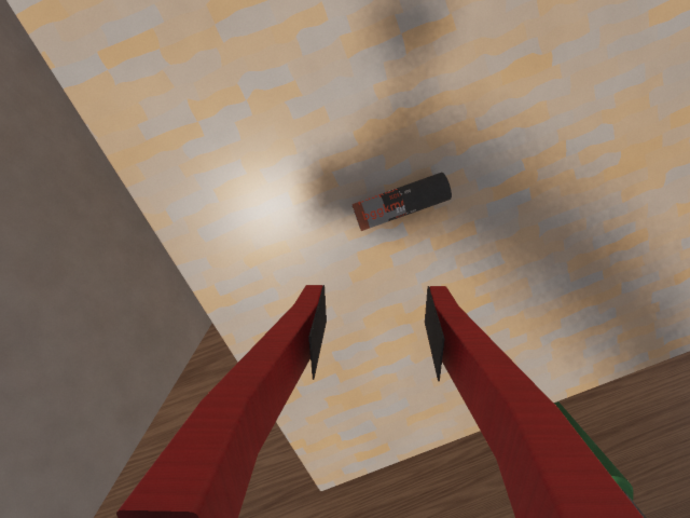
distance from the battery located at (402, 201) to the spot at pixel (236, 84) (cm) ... 13.4
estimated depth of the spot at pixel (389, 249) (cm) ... 27.3
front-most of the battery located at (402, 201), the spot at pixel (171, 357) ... battery located at (402, 201)
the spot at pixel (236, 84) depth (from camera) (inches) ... 9.0
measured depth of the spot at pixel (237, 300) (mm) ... 281
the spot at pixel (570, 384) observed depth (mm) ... 330
